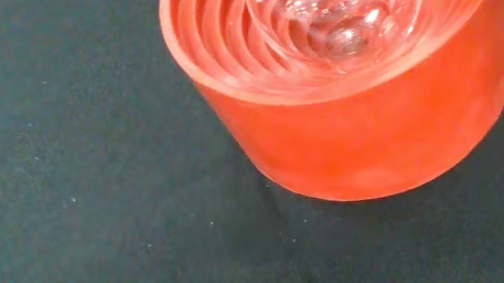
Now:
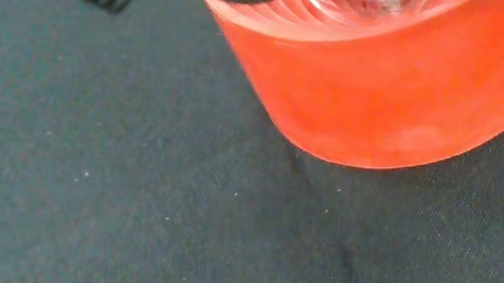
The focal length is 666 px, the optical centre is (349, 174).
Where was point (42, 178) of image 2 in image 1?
[32, 204]
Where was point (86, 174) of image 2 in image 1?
[74, 199]
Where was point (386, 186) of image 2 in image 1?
[348, 217]
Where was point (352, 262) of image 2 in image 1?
out of view
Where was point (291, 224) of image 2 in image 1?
[262, 252]
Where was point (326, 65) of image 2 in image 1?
[287, 123]
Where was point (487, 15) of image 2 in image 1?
[430, 79]
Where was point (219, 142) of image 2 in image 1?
[196, 171]
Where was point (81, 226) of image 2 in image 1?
[71, 252]
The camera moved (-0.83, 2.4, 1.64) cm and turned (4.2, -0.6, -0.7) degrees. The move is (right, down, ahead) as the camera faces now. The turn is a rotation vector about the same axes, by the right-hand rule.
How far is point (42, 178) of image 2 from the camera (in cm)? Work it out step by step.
In image 1: (32, 204)
Lens distortion: small
Without the rotation = (32, 204) rotated by (-4.2, 0.6, 0.7) degrees = (38, 249)
Disparity in y = 249 - 178 = 71 px
Pixels from centre = 249 - 174 = 75 px
Depth = (focal length * move down - pixels from centre * move ahead) / disparity = (666 * 2.4 - 75 * 1.64) / 71 = (1598.4 - 123) / 71 = 1475.4 / 71 = 20.8 cm
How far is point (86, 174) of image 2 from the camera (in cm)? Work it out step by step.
In image 1: (74, 199)
Lens distortion: small
Without the rotation = (74, 199) rotated by (-4.2, 0.6, 0.7) degrees = (80, 245)
Disparity in y = 245 - 174 = 71 px
Pixels from centre = 245 - 174 = 71 px
Depth = (focal length * move down - pixels from centre * move ahead) / disparity = (666 * 2.4 - 71 * 1.64) / 71 = (1598.4 - 116.44) / 71 = 1481.96 / 71 = 20.9 cm
